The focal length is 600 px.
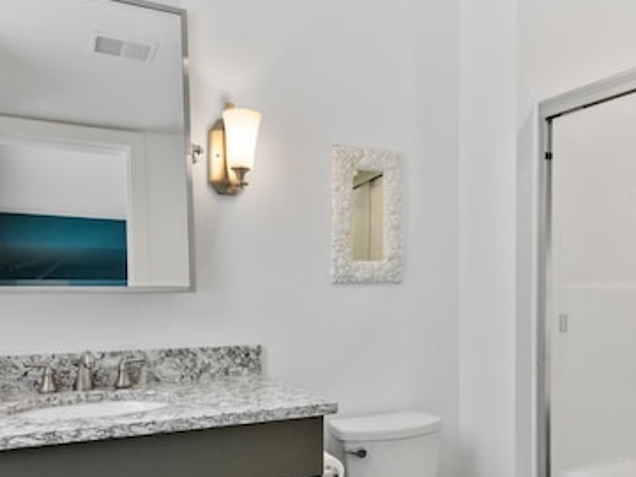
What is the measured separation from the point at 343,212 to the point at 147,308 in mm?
781

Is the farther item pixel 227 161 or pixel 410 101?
pixel 410 101

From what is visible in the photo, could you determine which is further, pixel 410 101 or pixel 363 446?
pixel 410 101

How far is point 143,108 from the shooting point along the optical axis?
1886 millimetres

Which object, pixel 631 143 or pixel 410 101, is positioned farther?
pixel 410 101

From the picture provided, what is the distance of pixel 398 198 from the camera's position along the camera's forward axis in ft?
7.62

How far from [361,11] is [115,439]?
5.84 feet

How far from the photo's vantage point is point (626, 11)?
2.54 meters

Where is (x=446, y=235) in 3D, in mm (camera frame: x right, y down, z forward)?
(523, -6, 2441)

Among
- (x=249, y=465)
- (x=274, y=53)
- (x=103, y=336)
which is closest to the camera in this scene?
(x=249, y=465)

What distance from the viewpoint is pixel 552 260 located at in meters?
2.20

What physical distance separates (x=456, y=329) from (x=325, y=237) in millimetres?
709

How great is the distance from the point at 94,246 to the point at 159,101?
50 cm

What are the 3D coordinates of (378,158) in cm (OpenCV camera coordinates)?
(23, -30, 229)

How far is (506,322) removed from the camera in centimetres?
222

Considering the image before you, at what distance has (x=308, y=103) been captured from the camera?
219cm

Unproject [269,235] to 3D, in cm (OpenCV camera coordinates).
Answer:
(-17, -1, 208)

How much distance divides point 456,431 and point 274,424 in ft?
3.93

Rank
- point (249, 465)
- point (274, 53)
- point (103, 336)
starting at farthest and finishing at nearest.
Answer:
point (274, 53)
point (103, 336)
point (249, 465)

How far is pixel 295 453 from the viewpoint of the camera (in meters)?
1.48

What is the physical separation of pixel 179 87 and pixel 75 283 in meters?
0.70

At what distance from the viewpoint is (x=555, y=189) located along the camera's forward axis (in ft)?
7.28

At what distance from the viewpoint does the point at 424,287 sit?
2.38 meters
